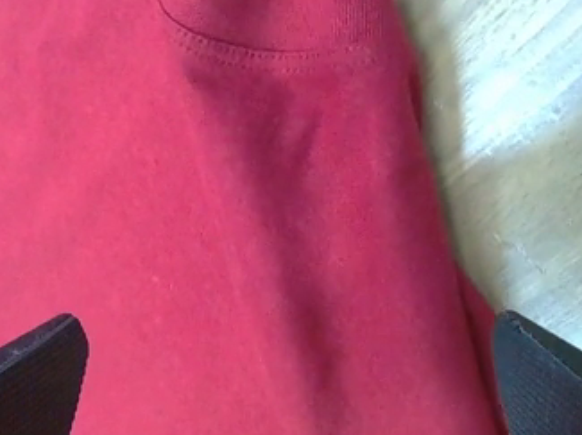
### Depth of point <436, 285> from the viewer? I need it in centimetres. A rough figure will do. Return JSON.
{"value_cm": 19}

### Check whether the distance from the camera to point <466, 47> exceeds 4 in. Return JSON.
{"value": true}

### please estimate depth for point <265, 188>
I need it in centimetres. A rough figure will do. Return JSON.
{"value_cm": 20}

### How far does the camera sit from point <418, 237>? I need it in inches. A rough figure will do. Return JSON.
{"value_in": 7}

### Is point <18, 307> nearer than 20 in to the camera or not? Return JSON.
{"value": true}

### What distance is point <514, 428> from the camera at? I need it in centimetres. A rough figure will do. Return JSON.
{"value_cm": 13}

